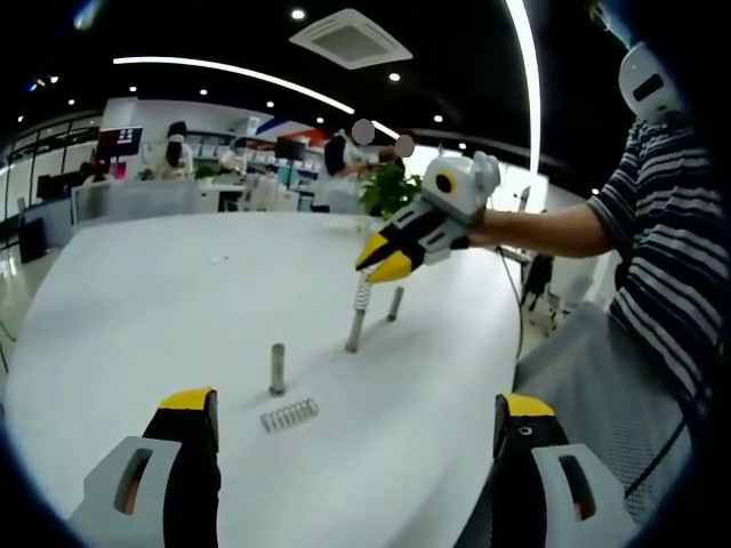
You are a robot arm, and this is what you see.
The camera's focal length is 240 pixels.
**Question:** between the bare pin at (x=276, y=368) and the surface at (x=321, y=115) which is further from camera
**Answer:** The surface at (x=321, y=115)

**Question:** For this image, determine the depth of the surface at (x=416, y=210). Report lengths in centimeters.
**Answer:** Approx. 28.7 centimeters

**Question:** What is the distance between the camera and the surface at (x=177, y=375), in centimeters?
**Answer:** Approx. 18.4 centimeters

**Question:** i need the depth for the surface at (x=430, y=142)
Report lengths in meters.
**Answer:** Approx. 4.604 meters

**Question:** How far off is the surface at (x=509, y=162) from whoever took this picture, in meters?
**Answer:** Approx. 3.824 meters

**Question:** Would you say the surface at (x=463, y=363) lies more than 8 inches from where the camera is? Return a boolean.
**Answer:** True

